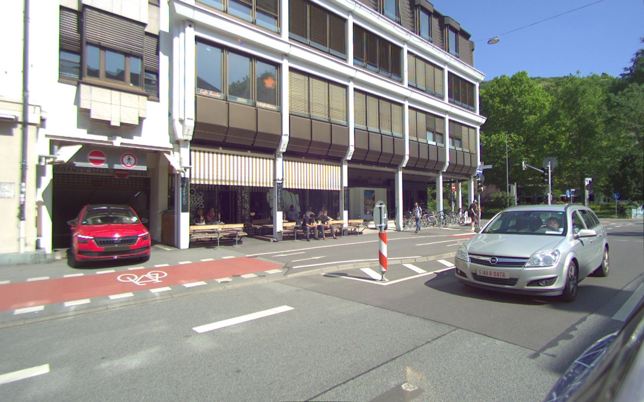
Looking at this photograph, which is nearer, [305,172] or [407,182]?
[305,172]

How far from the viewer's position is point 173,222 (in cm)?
1228

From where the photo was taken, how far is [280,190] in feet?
46.8

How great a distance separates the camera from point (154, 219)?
552 inches

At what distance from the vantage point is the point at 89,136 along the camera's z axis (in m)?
10.1

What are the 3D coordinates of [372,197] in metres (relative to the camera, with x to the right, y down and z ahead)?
(3.85, 0.05, 23.45)

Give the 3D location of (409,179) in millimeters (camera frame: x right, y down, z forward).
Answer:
(6854, -1279, 24998)

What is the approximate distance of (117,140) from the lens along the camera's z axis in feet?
34.7

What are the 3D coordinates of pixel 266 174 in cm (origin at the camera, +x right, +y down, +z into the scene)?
(-215, -94, 1401)

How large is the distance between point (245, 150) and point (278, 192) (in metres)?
2.21

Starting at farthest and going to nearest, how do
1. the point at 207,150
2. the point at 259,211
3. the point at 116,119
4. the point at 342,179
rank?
1. the point at 259,211
2. the point at 342,179
3. the point at 207,150
4. the point at 116,119

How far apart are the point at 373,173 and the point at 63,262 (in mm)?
17182

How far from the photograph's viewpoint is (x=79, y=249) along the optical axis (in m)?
8.07

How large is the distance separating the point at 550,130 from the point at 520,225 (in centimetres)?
8307

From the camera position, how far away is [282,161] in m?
14.4

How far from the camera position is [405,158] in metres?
19.5

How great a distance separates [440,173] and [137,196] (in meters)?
18.5

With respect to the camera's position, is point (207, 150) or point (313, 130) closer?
point (207, 150)

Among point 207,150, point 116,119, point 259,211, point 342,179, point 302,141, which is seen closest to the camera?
point 116,119

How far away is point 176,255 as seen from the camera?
33.9ft

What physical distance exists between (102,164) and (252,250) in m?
5.52

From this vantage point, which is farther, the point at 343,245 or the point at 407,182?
the point at 407,182

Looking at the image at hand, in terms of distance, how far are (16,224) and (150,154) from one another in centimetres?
576
